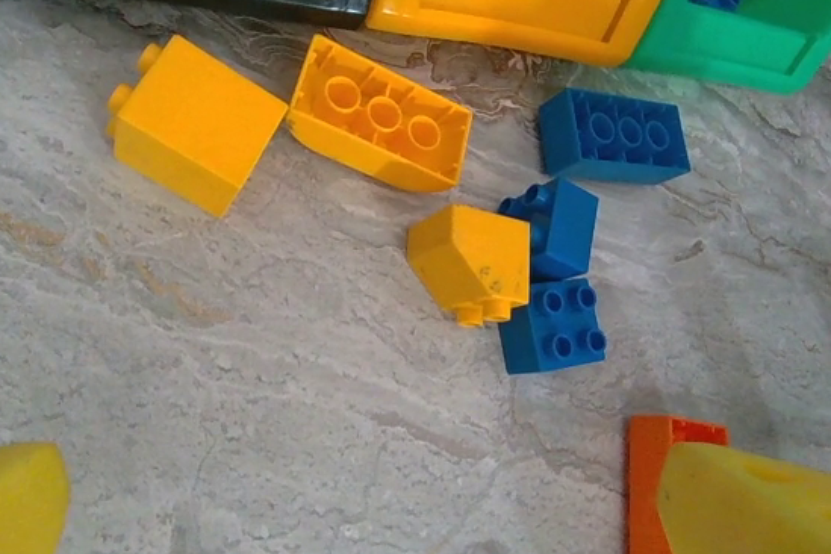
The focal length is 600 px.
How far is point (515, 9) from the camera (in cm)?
21.7
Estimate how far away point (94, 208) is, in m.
0.180
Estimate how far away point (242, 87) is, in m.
0.174
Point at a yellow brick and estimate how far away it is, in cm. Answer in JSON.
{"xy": [192, 127], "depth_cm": 16.6}
